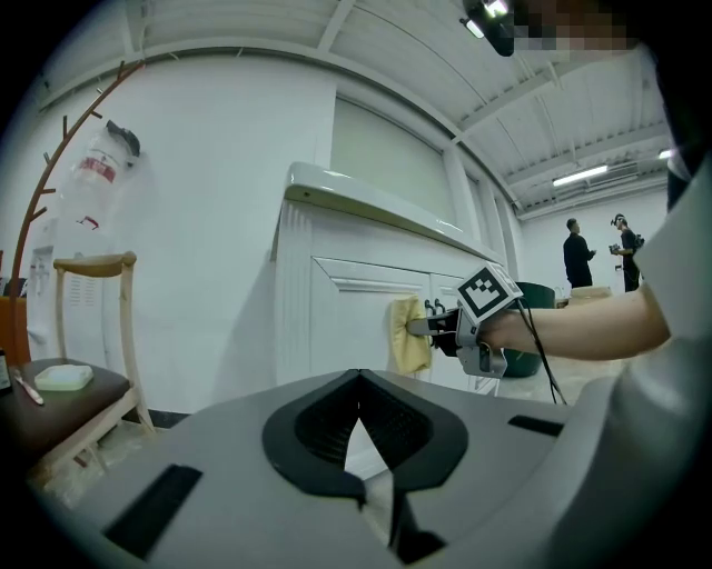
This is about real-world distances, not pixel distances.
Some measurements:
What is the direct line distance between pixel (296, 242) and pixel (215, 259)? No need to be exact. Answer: Roughly 58 centimeters.
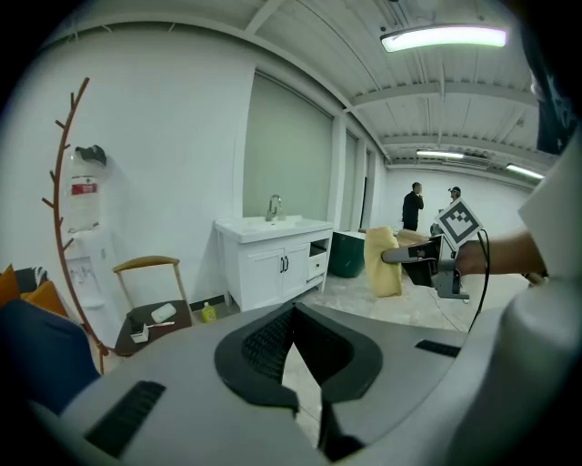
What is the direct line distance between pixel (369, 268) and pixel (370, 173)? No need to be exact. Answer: Roughly 424 centimeters.
